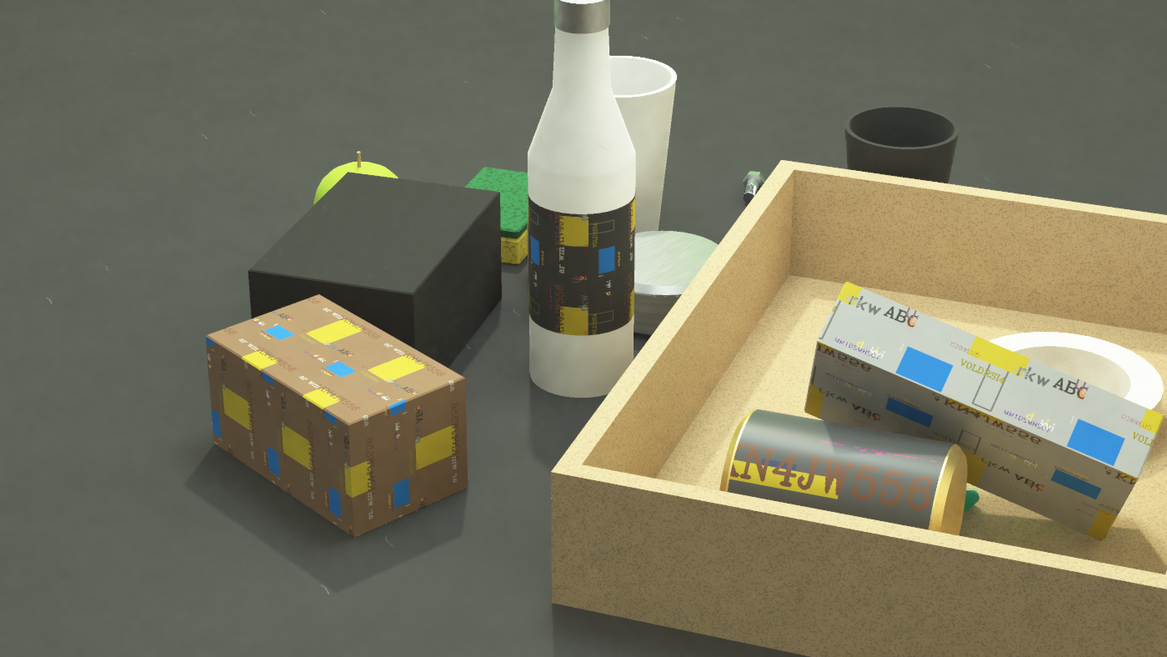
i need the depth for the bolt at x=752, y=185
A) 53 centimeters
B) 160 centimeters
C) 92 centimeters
B
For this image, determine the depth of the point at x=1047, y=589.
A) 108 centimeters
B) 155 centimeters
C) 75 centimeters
A
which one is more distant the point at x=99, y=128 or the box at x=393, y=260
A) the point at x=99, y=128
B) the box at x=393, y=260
A
